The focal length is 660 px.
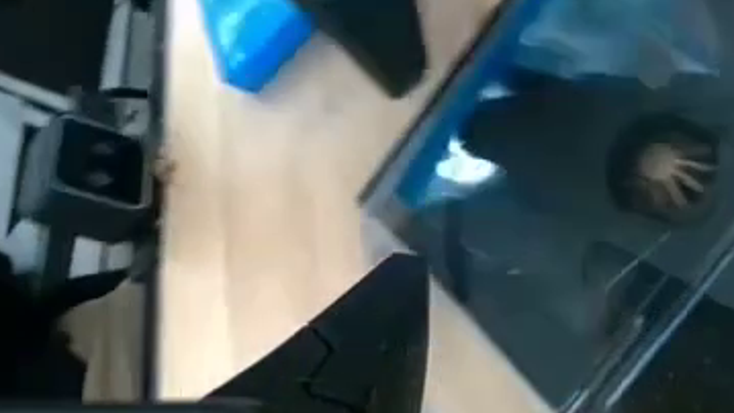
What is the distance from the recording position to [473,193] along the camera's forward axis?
0.189 meters

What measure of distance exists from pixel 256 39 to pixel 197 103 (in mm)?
64

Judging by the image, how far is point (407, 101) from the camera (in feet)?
0.742

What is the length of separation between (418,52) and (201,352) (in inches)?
5.71

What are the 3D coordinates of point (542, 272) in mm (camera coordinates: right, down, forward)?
(44, 17, 165)

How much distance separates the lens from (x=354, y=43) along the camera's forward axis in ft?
0.592

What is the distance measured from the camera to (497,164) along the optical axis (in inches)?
7.28

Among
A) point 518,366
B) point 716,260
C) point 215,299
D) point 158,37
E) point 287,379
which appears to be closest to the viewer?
point 287,379

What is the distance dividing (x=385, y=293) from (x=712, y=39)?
0.377ft

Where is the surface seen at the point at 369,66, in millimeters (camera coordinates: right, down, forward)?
(1, -39, 186)

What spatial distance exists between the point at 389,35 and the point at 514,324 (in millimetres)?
83

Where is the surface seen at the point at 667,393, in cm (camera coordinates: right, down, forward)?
(3.5, 2.2, 7.5)

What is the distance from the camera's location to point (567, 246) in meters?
0.162

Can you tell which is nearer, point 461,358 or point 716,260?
point 716,260

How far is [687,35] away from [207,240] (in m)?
0.204

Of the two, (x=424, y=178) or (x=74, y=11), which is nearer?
(x=424, y=178)

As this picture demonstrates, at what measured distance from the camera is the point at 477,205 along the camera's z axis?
187mm

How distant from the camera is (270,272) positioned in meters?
0.249

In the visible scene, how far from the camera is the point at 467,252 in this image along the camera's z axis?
18.5 centimetres

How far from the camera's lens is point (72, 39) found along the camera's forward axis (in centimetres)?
259.9

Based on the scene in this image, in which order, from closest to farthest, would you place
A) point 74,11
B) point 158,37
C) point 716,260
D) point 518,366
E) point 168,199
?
point 716,260
point 518,366
point 168,199
point 158,37
point 74,11

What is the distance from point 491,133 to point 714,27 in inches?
2.60
